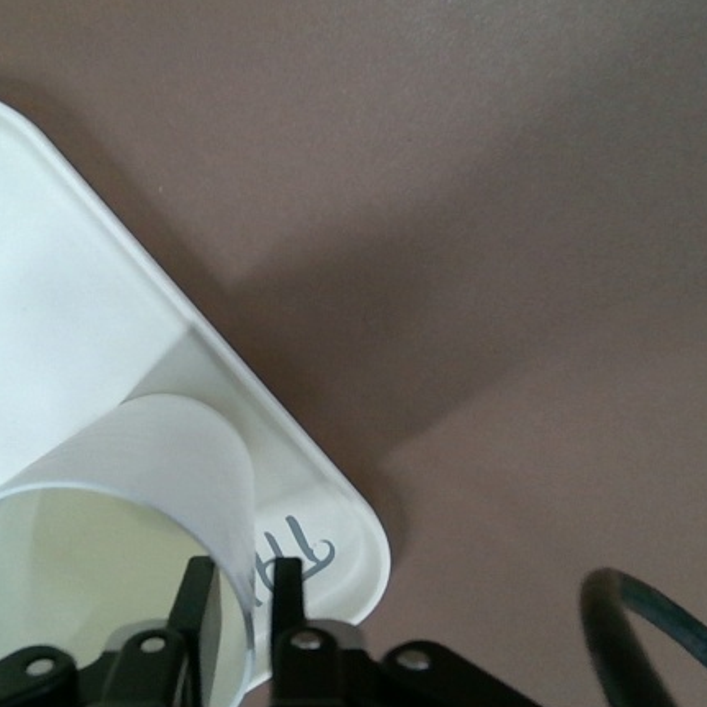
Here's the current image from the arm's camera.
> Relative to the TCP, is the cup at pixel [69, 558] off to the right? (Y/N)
N
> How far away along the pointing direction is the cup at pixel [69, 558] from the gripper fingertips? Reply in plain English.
Looks like 1.1 inches.
